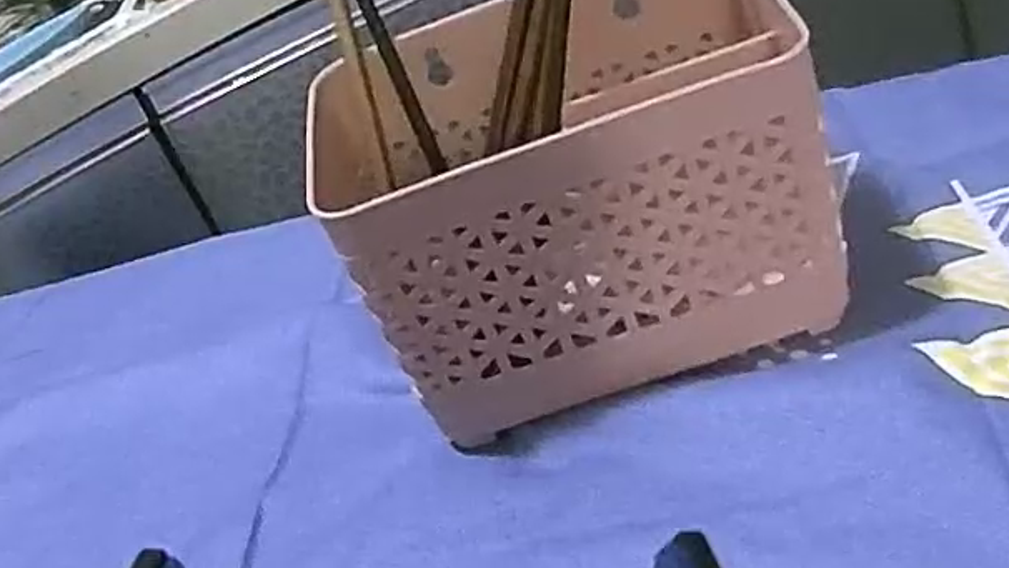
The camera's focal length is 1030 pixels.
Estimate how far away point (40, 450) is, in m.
0.488
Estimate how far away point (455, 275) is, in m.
0.322
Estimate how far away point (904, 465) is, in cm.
27.5
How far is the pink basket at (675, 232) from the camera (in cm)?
31.7
